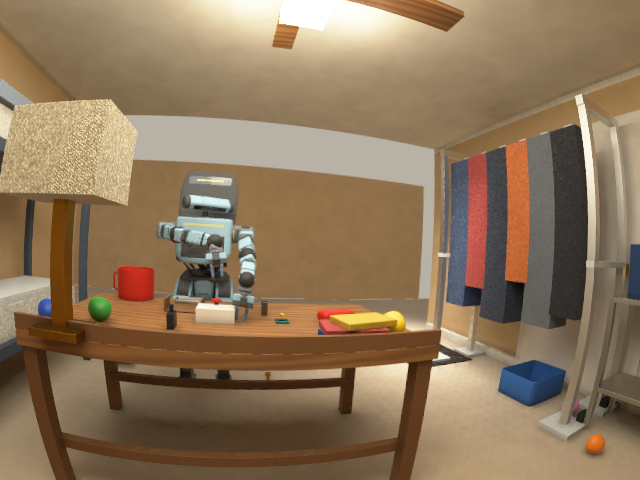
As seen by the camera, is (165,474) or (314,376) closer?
(165,474)

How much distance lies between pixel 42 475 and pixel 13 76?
284.5cm

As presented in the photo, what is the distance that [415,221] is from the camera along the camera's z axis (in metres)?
7.175

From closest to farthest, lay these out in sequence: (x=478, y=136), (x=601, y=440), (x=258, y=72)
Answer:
(x=601, y=440) < (x=258, y=72) < (x=478, y=136)

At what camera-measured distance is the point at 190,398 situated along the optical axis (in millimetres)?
1927

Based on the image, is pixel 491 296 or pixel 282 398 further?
pixel 491 296

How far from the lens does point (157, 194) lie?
580.0 cm

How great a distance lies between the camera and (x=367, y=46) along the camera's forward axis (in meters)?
2.122

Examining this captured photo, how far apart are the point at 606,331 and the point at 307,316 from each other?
5.949ft

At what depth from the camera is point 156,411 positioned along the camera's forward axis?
1663mm

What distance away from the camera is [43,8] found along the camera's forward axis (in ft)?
4.044

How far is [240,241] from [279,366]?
112.0cm

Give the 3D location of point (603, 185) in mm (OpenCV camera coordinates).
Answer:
(2205, -424, 1829)

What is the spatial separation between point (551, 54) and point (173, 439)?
3.531m

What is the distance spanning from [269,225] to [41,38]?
514.1cm

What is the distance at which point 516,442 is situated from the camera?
4.615 ft

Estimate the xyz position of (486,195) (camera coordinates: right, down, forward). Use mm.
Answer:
(1447, -387, 2558)

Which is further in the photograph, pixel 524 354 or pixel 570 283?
pixel 524 354

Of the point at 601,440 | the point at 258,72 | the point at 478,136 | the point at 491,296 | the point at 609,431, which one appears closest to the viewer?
the point at 601,440

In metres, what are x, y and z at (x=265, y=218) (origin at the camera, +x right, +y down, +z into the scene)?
(-1.074, -0.424, 6.342)

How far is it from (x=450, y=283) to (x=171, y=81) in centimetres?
337.4

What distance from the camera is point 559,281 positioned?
1766 mm

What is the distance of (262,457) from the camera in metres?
1.046
